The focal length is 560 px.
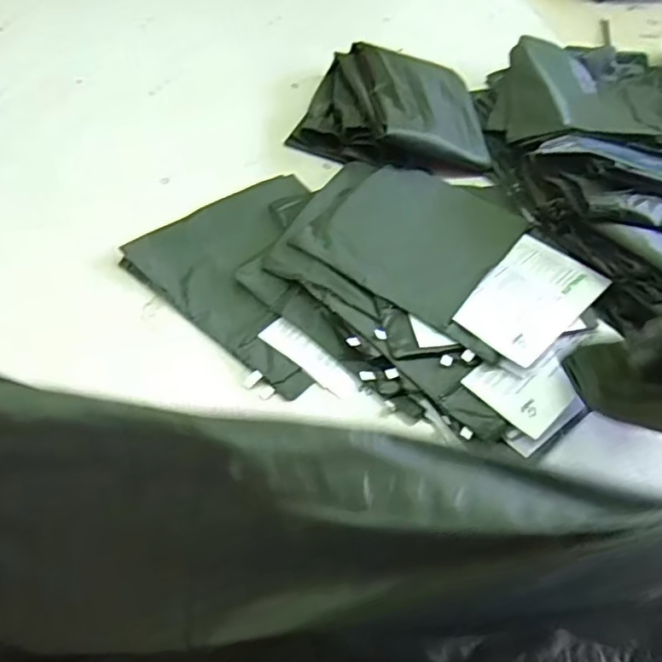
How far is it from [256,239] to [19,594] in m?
0.61

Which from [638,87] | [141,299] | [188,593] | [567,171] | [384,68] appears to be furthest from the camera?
[638,87]

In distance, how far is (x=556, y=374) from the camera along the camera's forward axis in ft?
2.10

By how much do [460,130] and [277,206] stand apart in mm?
323

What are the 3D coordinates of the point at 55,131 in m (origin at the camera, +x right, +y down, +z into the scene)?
(-0.425, -0.308, 0.871)

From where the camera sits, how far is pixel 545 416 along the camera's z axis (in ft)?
2.01

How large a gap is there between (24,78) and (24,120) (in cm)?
13.1

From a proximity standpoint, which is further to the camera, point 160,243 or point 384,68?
point 384,68

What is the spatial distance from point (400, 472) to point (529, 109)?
0.92m

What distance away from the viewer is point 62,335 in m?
0.65

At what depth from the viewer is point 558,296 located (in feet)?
2.32

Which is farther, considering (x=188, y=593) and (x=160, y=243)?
(x=160, y=243)

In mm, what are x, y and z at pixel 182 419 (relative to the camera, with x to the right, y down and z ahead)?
(-42, 25, 160)

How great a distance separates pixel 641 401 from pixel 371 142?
532mm

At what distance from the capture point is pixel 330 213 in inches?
30.64

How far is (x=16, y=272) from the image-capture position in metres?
0.71

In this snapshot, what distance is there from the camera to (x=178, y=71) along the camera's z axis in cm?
100.4

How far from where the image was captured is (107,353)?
0.64 meters

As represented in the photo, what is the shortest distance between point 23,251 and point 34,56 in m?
0.48

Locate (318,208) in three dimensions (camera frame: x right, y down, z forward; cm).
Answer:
(-1.7, -17.1, 78.8)

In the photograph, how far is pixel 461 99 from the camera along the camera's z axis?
0.94 metres

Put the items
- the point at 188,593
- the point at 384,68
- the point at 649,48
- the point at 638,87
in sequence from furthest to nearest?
1. the point at 649,48
2. the point at 638,87
3. the point at 384,68
4. the point at 188,593

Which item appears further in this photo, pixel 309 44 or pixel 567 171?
pixel 309 44
